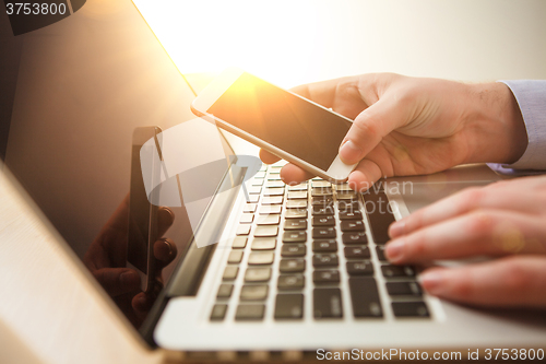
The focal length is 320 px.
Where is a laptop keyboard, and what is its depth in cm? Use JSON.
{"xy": [293, 257], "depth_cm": 15.9}
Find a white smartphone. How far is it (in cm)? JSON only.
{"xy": [276, 122], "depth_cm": 22.7}
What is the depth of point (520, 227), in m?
0.133
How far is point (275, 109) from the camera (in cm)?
23.4
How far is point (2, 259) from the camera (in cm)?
19.0
